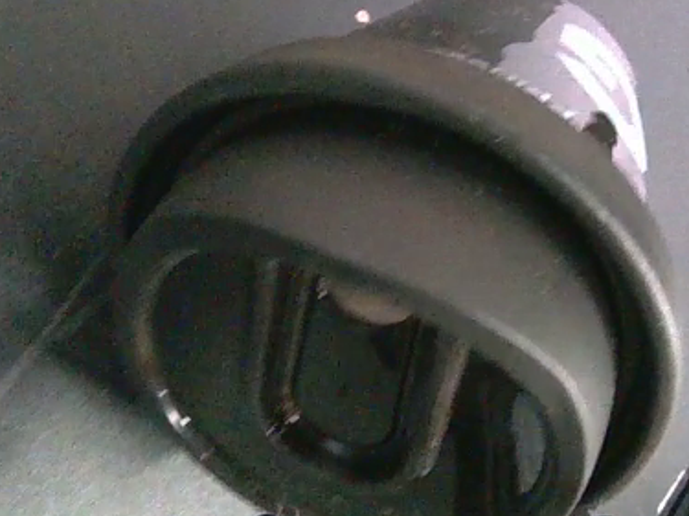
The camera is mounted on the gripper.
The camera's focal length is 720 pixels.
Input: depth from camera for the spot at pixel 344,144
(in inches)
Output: 3.3 inches, roughly.
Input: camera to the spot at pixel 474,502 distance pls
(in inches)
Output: Roughly 4.0 inches from the viewpoint.
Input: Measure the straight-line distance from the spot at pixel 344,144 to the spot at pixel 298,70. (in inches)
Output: Close to 0.4 inches.
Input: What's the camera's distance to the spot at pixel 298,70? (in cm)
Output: Around 8.4 centimetres.
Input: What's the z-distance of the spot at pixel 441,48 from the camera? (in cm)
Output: 10.4 centimetres, roughly.
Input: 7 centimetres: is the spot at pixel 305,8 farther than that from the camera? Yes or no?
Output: Yes
